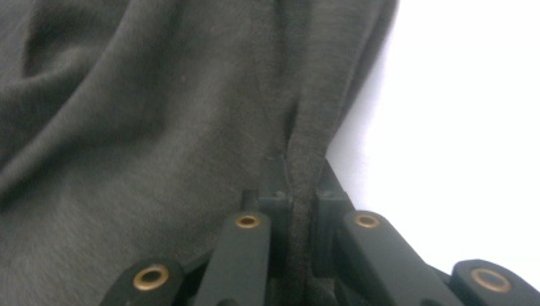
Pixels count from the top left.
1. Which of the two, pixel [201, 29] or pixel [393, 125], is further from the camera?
pixel [201, 29]
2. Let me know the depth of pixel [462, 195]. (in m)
0.121
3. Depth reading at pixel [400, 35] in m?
0.134
